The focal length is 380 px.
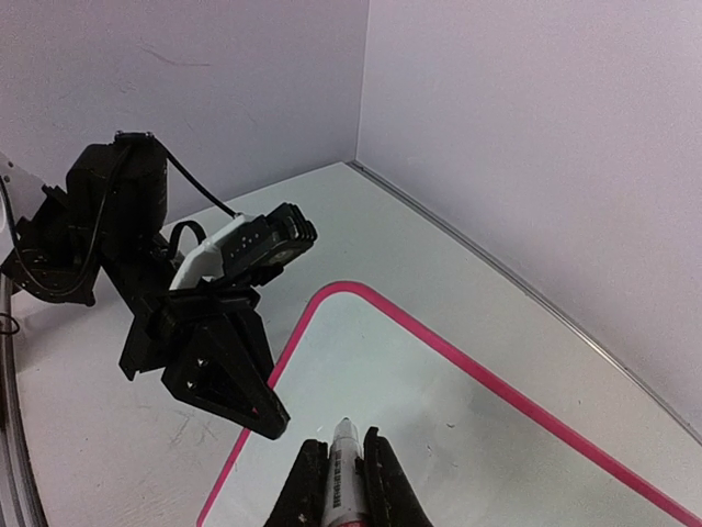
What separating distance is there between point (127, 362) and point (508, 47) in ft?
1.90

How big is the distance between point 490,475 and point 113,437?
38.5 centimetres

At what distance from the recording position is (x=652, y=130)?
33.0 cm

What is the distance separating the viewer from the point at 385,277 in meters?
0.55

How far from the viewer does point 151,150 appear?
0.22 metres

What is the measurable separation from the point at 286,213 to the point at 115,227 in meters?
0.12

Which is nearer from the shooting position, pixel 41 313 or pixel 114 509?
pixel 114 509

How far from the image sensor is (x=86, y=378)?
384 mm

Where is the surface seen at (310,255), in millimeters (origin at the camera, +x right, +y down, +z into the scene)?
(-48, -15, 577)

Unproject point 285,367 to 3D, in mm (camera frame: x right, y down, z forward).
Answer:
(-31, 56, 202)

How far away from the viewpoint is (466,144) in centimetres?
58.5

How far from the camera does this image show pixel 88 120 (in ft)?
1.44

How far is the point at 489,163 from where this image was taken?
56.2 centimetres

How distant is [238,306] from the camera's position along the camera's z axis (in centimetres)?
23.5

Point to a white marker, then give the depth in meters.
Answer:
(347, 483), 0.073 meters

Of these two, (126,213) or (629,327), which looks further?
(629,327)

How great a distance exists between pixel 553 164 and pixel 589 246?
13.0 centimetres

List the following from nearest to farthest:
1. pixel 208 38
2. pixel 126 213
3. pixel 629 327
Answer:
pixel 126 213
pixel 629 327
pixel 208 38
